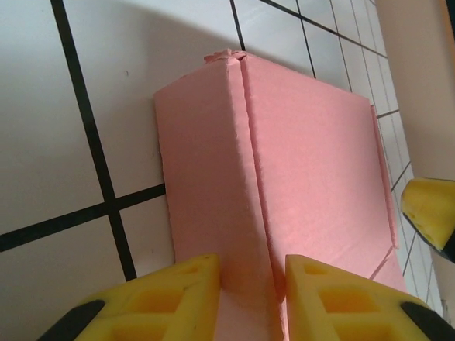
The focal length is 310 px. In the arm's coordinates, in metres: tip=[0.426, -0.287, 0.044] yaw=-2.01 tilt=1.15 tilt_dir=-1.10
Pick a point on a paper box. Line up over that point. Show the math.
Paper box: pixel (310, 171)
Where the gripper would land: (251, 269)
Gap right in the picture ≈ 0.025 m
Gap up in the picture ≈ 0.035 m
Picture right, in the arm's axes = (cos(yaw), sin(yaw)) = (cos(-2.01), sin(-2.01)) = (-0.425, -0.905)
Picture up, in the arm's axes = (-sin(yaw), cos(yaw)) = (0.905, -0.425)
Move = gap right × picture right + gap up × picture up = 0.025 × (-0.425, -0.905) + 0.035 × (0.905, -0.425) = (0.021, -0.038) m
Target = tip + move = (0.426, -0.287) + (0.021, -0.038) = (0.447, -0.325) m
Distance to move = √(0.021² + (-0.038)²) = 0.043 m
Lined up to begin with (within 0.02 m)? 0.043 ≥ 0.02, so no
